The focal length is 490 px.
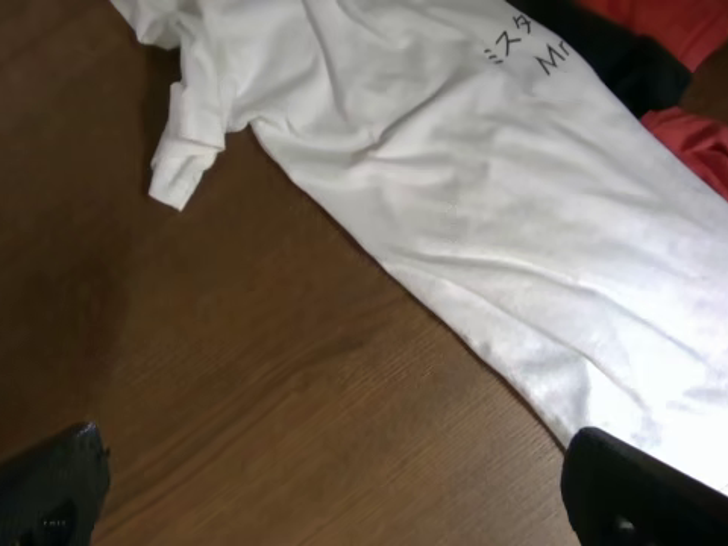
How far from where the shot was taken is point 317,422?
0.998 feet

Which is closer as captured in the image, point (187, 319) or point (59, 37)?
point (187, 319)

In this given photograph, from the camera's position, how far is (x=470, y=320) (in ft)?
1.01

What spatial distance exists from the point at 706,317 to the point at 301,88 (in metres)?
0.29

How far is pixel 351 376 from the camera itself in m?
0.31

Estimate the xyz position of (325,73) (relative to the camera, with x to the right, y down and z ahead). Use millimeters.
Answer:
(-26, -131, 322)

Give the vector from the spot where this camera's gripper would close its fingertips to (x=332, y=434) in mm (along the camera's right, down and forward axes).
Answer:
(-13, 65, 209)

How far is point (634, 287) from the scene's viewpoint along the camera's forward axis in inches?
11.84

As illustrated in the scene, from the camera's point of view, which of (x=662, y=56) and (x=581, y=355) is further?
(x=662, y=56)

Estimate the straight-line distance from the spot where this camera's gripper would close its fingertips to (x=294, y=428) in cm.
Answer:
22.0

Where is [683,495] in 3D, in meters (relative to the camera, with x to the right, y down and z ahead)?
(0.043, 0.030, 0.069)

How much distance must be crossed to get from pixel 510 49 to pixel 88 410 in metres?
0.35

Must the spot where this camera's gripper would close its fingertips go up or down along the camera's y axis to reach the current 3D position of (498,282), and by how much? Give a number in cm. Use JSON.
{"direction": "up", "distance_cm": 2.9}

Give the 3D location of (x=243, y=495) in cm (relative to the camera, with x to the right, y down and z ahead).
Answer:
(-7.3, 13.5, 29.5)

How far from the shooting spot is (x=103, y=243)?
0.32 metres

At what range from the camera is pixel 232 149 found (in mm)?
334

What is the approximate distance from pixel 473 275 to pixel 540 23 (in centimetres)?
17.4

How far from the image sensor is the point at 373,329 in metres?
0.32

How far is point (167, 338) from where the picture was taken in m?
0.31

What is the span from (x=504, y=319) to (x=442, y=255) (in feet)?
0.18

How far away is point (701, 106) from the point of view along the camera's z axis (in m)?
0.35

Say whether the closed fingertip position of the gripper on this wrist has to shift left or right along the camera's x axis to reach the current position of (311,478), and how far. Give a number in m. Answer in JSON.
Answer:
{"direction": "left", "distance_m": 0.026}

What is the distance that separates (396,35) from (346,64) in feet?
0.12

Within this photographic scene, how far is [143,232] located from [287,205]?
0.10 m
